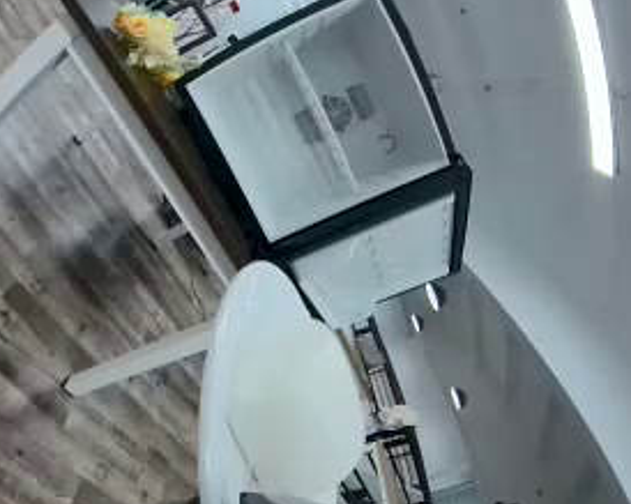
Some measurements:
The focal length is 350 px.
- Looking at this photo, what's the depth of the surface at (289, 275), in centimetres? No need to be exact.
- 79 centimetres
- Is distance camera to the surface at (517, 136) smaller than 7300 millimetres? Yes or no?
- yes
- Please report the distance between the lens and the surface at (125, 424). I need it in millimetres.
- 1063 millimetres
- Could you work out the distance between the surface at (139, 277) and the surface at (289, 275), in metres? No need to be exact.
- 1.14 metres
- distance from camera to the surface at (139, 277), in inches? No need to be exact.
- 63 inches
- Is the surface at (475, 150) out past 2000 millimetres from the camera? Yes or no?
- yes
